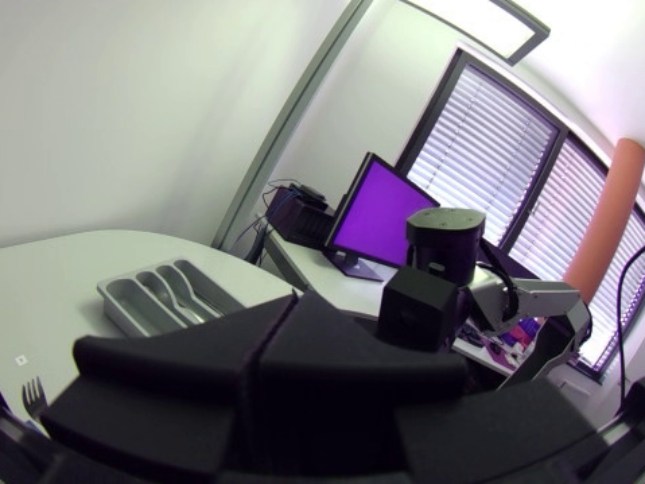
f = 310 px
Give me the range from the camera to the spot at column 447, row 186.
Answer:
2.25 m.
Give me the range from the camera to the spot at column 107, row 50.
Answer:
0.40 m.
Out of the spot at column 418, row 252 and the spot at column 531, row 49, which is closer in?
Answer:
The spot at column 418, row 252.
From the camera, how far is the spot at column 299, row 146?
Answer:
2.06 m.
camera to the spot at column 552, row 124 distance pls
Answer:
1.95 m.
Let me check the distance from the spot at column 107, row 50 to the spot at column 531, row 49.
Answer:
1.20 m.
